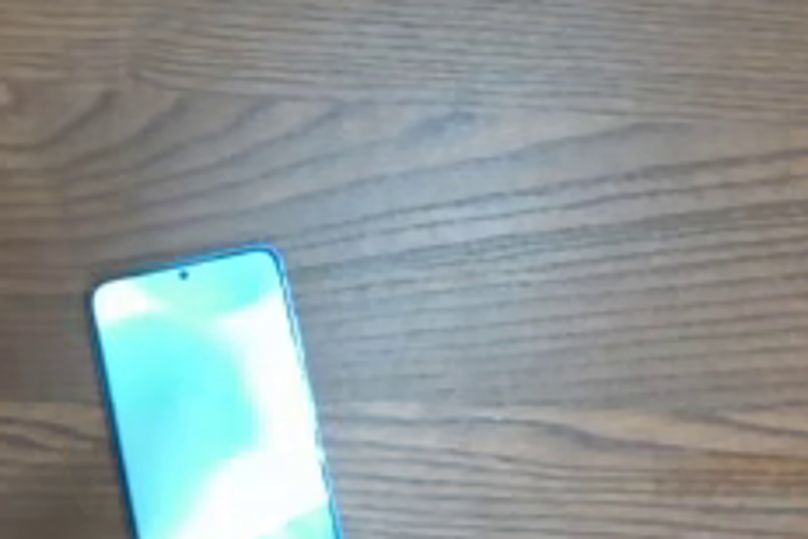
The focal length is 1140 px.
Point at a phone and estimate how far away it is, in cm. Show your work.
Pixel: (197, 348)
Opposite edges: (127, 492), (319, 454)
Size in the image = √((319 - 127)² + (492 - 454)²) = 196 px
True size ≈ 7.3 cm
Distance from the camera = focal length × true size / size in the image = 1140 × 7.3 / 196 = 42.5 cm
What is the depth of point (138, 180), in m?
0.450
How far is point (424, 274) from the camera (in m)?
0.459
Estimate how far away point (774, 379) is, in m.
0.470
